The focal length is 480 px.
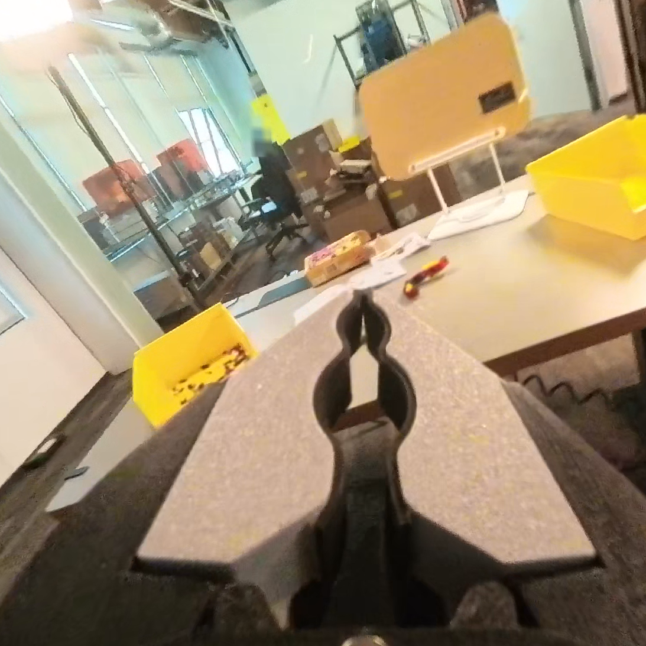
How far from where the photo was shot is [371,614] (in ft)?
3.40

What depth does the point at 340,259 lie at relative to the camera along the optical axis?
3.892 ft

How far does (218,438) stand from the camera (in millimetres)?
85

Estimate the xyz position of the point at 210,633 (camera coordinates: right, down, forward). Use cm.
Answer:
(-1.3, 3.8, 5.8)

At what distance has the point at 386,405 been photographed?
0.11 meters

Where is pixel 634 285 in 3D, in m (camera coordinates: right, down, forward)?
(0.416, -0.048, 0.594)

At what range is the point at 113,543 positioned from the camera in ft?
0.22

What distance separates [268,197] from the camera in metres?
5.06

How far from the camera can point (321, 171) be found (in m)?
4.71

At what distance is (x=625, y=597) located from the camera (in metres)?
0.06

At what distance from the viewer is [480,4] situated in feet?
16.33

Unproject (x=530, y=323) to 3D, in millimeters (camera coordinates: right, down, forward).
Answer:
(294, 2, 641)
